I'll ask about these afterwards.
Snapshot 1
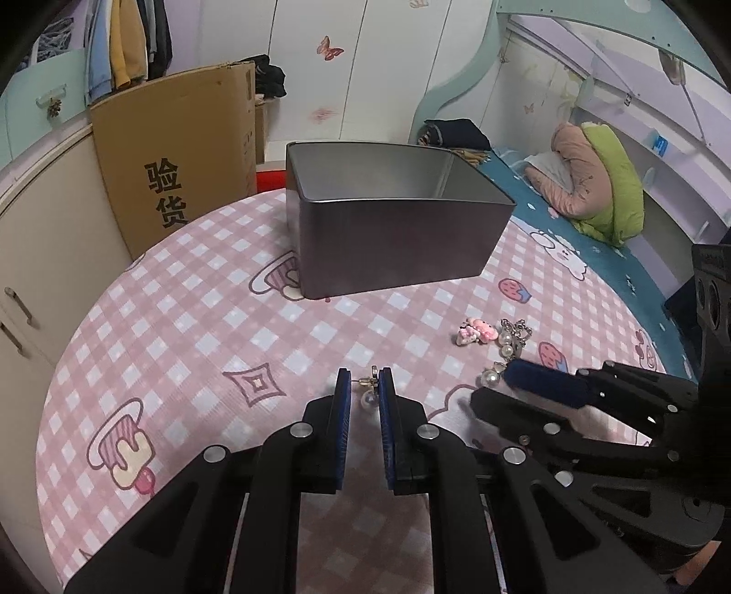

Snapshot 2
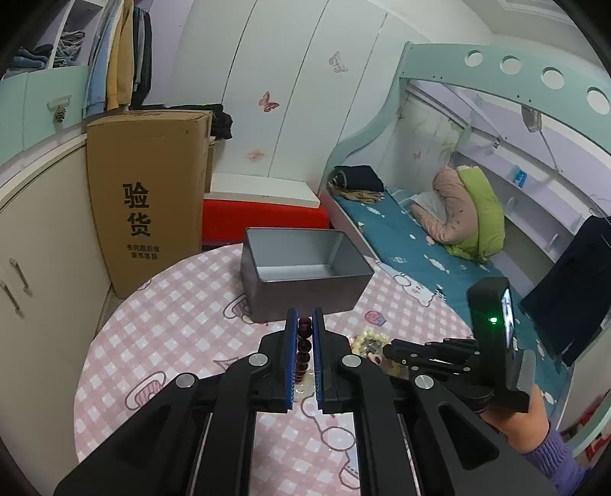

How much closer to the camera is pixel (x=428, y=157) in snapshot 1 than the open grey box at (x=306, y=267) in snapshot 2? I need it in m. 0.145m
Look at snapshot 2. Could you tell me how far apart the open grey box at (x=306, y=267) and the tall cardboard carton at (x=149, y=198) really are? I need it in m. 0.678m
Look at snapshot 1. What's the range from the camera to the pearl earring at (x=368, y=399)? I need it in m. 0.139m
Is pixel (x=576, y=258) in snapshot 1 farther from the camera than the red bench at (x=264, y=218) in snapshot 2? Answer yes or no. no
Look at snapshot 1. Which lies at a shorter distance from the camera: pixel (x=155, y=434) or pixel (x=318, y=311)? pixel (x=155, y=434)
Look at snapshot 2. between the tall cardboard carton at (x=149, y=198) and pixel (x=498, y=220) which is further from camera pixel (x=498, y=220)
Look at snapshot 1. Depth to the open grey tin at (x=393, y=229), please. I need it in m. 0.151m
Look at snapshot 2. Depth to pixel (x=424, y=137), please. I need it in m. 1.584m
